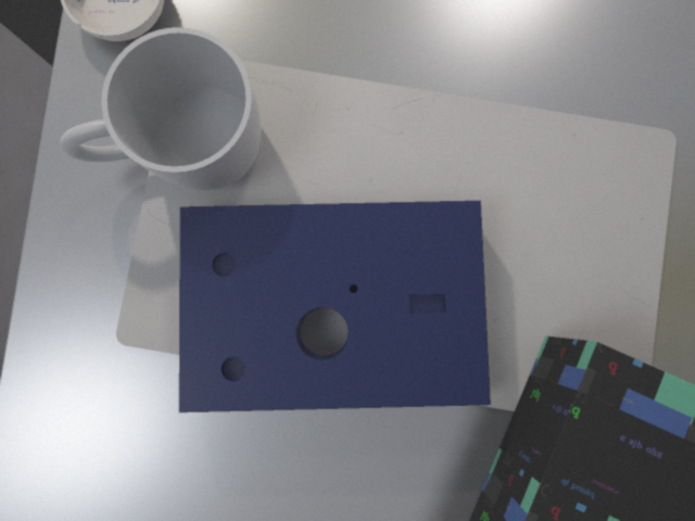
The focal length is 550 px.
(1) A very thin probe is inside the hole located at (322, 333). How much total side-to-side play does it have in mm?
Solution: 32 millimetres.
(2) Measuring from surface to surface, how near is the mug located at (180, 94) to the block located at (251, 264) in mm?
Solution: 13 millimetres.
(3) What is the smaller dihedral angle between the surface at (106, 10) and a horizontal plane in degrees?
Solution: 0°.
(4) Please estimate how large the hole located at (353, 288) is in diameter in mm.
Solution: 5 millimetres.
